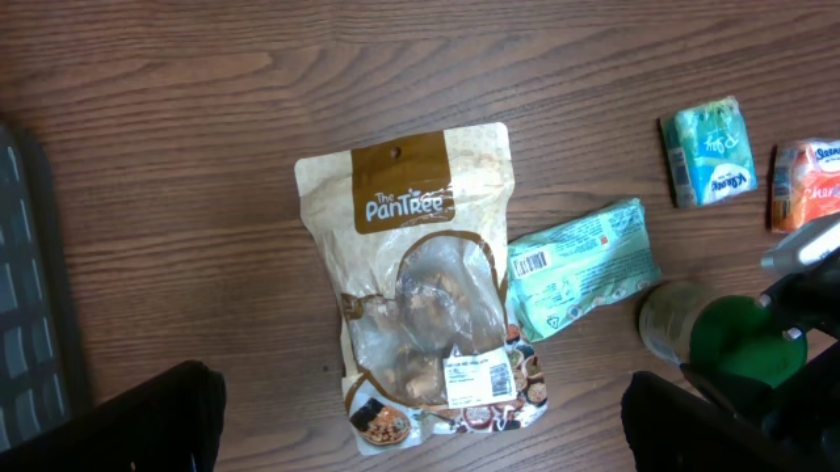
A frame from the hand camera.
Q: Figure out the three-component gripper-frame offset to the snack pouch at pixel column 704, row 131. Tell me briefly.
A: It's 21.3cm right, 0.4cm up and 25.0cm forward.
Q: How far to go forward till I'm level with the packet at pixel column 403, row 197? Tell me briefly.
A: Approx. 20.2cm.
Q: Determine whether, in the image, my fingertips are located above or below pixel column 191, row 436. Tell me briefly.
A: In the image, the fingertips are above pixel column 191, row 436.
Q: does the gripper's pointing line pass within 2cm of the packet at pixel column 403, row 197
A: no
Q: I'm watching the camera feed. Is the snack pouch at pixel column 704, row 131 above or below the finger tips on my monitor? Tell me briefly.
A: The snack pouch at pixel column 704, row 131 appears above the finger tips in the photo.
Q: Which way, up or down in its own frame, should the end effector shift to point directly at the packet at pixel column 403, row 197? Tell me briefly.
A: It's down in the gripper's frame.
